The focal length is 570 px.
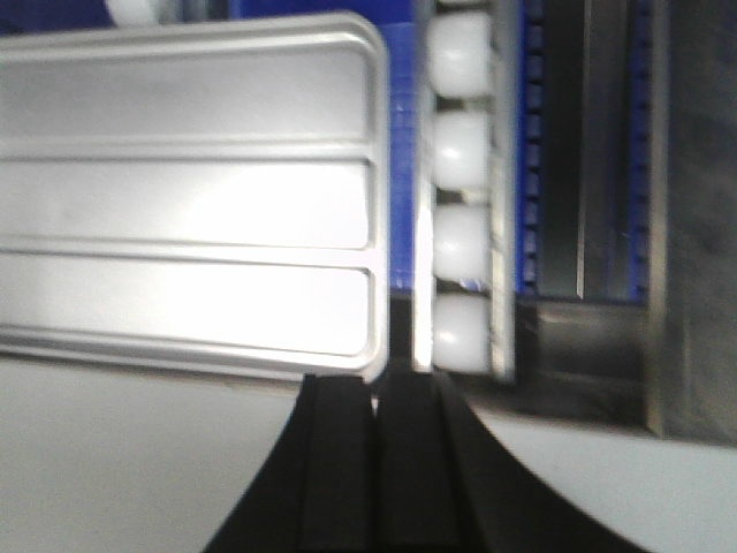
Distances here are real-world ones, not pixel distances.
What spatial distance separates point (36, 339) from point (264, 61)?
159 mm

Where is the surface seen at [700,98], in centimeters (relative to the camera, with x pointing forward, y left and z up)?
(20.2, -11.8, 5.6)

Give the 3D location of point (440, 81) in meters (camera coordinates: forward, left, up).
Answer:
(0.218, -0.028, 0.068)

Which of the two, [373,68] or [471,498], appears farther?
[373,68]

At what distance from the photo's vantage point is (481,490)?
0.073m

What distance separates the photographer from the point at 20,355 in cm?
25.8

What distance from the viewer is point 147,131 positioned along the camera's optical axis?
243 mm

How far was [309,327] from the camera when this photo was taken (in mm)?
228

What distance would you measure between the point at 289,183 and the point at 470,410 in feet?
0.500

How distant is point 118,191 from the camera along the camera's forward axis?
24.5cm

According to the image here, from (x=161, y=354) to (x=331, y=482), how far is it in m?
0.186

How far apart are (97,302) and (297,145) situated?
0.366 feet

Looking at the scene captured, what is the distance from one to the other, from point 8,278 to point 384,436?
0.235 meters

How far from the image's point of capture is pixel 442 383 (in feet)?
0.346

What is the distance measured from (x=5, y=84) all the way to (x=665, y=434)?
1.020ft

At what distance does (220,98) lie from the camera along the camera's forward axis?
0.235m

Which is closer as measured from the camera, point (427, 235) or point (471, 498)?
point (471, 498)

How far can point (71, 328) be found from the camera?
9.87 inches

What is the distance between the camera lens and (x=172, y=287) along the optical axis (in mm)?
240

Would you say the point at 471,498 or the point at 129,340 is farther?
the point at 129,340

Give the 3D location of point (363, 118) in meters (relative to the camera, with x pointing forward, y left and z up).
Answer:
(0.224, 0.002, 0.055)
